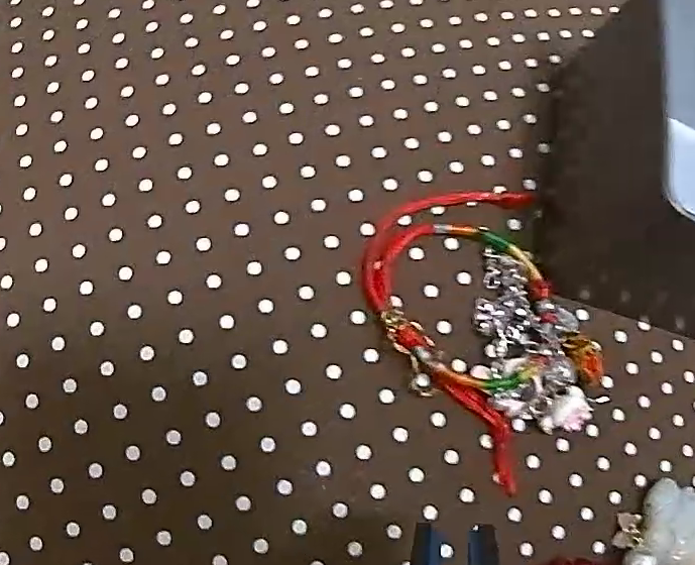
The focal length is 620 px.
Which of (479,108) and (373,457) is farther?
(479,108)

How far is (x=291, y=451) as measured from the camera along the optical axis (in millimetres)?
160

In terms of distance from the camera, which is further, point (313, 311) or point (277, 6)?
point (277, 6)

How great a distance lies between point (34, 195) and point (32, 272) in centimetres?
2.5

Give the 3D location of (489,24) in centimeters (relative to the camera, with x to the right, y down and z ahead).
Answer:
(4.9, -10.0, 21.7)

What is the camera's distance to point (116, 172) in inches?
6.85

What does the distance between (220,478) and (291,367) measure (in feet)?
0.116

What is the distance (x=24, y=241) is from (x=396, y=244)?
0.110 meters

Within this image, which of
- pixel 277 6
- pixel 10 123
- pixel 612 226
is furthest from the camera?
pixel 277 6

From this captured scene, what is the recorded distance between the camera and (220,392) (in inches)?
6.35

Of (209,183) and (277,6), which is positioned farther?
(277,6)

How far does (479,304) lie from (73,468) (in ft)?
0.412

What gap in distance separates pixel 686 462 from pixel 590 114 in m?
0.122

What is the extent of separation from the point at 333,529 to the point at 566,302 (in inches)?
3.99

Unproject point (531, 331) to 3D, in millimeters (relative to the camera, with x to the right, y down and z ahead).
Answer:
(55, 14, 181)

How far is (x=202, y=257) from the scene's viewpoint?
0.171 m

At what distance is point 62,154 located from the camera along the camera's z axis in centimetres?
17.2

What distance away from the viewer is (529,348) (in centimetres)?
17.8

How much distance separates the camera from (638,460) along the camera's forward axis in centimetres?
17.8

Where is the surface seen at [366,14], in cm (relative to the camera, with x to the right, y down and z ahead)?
(0.4, -9.6, 20.7)

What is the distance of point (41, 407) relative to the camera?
15.1cm

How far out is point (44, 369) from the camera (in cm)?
15.4

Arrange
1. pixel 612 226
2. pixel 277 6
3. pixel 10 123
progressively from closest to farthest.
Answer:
pixel 612 226 < pixel 10 123 < pixel 277 6
